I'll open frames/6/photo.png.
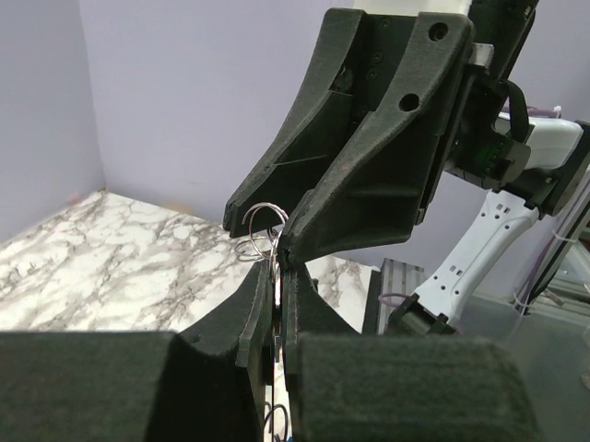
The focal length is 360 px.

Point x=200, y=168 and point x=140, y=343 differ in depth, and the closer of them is point x=140, y=343.
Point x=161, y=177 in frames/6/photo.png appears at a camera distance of eighty-nine centimetres.
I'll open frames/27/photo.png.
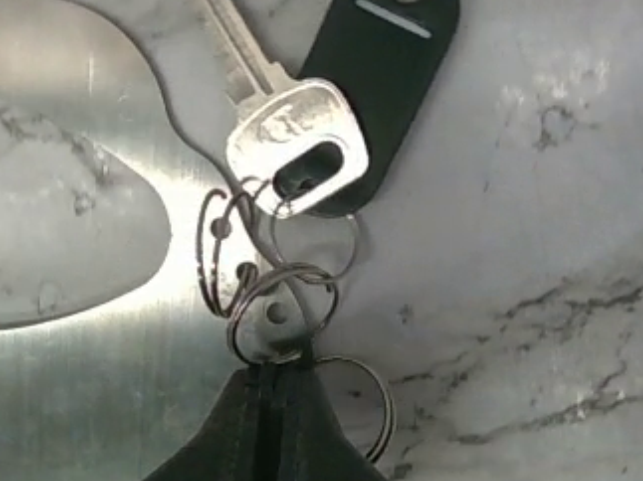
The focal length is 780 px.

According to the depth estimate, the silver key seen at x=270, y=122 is fourteen centimetres from the camera.
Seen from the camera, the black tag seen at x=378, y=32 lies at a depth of fourteen centimetres.
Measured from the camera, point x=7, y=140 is fifteen centimetres away.
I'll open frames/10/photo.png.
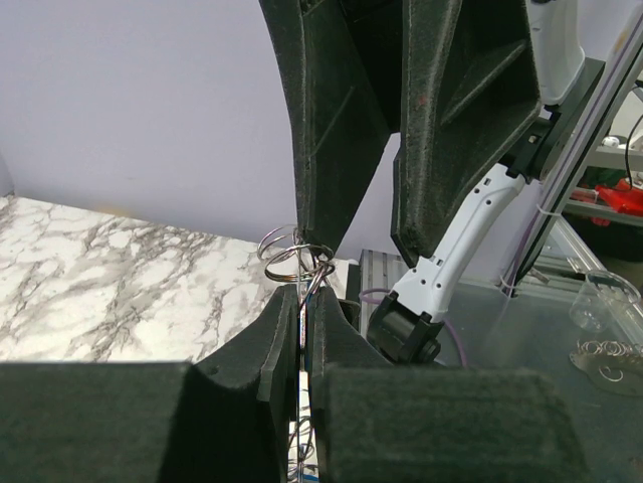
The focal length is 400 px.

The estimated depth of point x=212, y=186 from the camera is seventy-seven centimetres.
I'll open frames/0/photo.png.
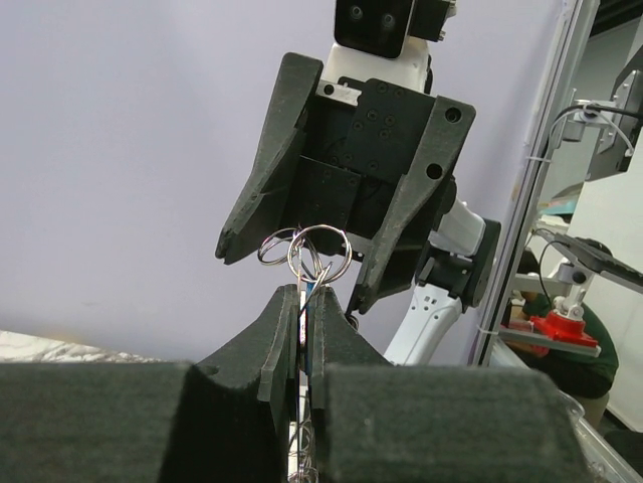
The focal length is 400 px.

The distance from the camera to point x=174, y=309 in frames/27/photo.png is fifteen centimetres.
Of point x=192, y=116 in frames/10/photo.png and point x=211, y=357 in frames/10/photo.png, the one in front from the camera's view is point x=211, y=357 in frames/10/photo.png.
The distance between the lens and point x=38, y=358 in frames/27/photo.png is sixteen centimetres.
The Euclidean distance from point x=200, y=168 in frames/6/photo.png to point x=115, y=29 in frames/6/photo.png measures thirty-three centimetres.
